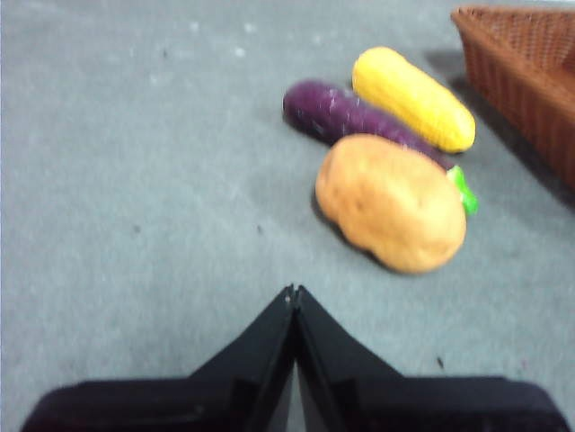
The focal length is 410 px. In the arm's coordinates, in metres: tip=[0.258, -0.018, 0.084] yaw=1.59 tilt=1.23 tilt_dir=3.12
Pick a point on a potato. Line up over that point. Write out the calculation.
Potato: pixel (392, 203)
Where the gripper would land: (279, 404)
Offset right in the image ≈ 0.053 m
Offset up in the image ≈ 0.080 m
Image right, in the arm's axes = (cos(yaw), sin(yaw)) = (cos(1.59), sin(1.59)) = (-0.019, 1.000)
Image up, in the arm's axes = (-sin(yaw), cos(yaw)) = (-1.000, -0.019)
Move = offset right × image right + offset up × image up = 0.053 × (-0.019, 1.000) + 0.080 × (-1.000, -0.019) = (-0.081, 0.051) m
Target = tip + move = (0.258, -0.018) + (-0.081, 0.051) = (0.177, 0.033) m
Distance to move = √((-0.081)² + 0.051²) = 0.096 m
Already lined up (within 0.02 m)? 0.096 ≥ 0.02, so no
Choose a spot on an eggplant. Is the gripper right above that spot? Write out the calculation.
Eggplant: pixel (345, 115)
Where the gripper would land: (279, 404)
Offset right in the image ≈ 0.041 m
Offset up in the image ≈ 0.194 m
Image right, in the arm's axes = (cos(yaw), sin(yaw)) = (cos(1.59), sin(1.59)) = (-0.019, 1.000)
Image up, in the arm's axes = (-sin(yaw), cos(yaw)) = (-1.000, -0.019)
Move = offset right × image right + offset up × image up = 0.041 × (-0.019, 1.000) + 0.194 × (-1.000, -0.019) = (-0.195, 0.037) m
Target = tip + move = (0.258, -0.018) + (-0.195, 0.037) = (0.063, 0.019) m
Distance to move = √((-0.195)² + 0.037²) = 0.198 m
Lined up (within 0.02 m)? 0.198 ≥ 0.02, so no
